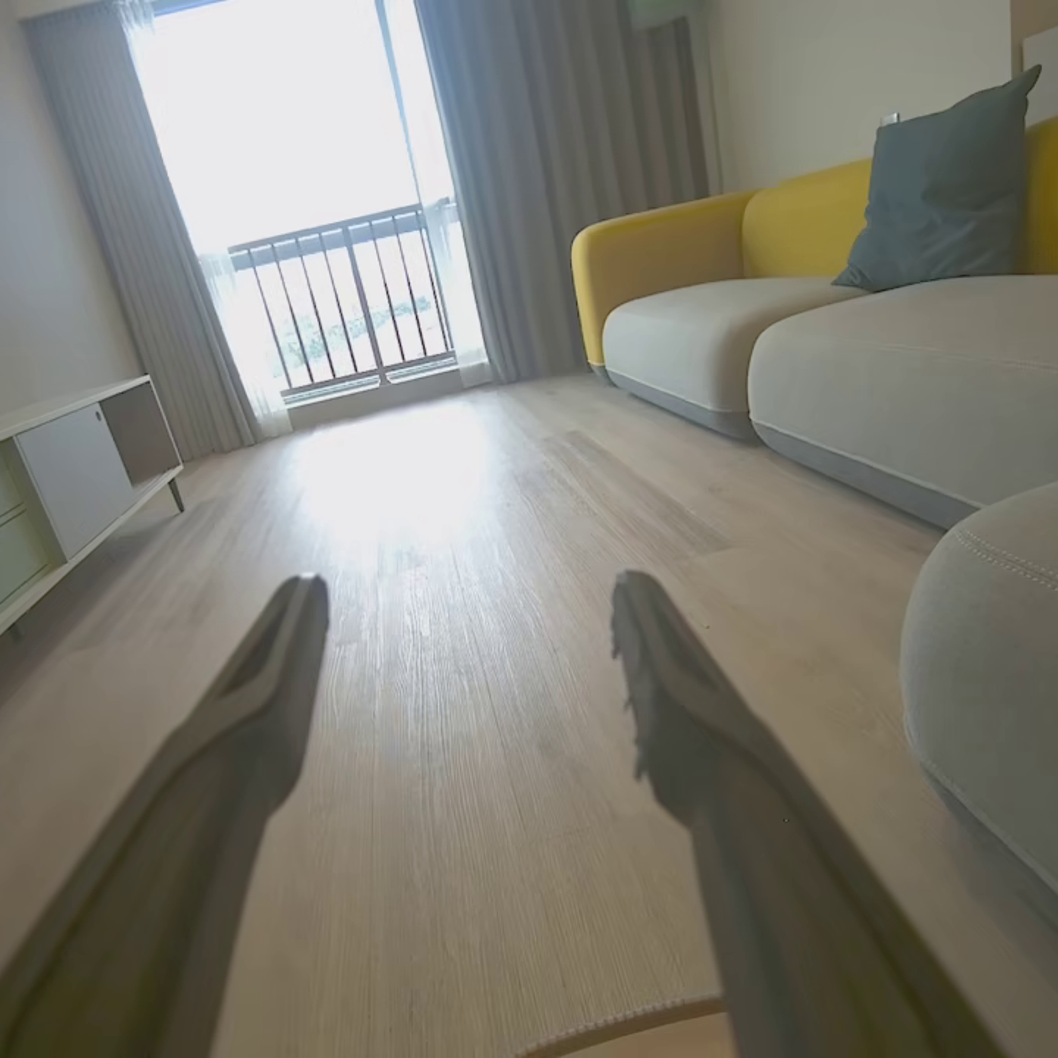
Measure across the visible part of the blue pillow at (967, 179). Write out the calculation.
Physical size: about 34.8 cm
Endpoints: (871, 170), (1026, 185)
Size in pixels = sqrt((1026 - 871)^2 + (185 - 170)^2) = 156 px
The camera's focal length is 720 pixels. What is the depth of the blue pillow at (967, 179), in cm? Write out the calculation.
Distance from the camera = focal length * physical size / size in pixels = 720 * 34.8 / 156 = 160.6 cm
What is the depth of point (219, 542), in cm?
204.6
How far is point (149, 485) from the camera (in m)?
2.135
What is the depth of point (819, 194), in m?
2.096
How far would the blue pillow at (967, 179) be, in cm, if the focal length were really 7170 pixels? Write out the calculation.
Distance from the camera = focal length * physical size / size in pixels = 7170 * 34.8 / 156 = 1599.5 cm
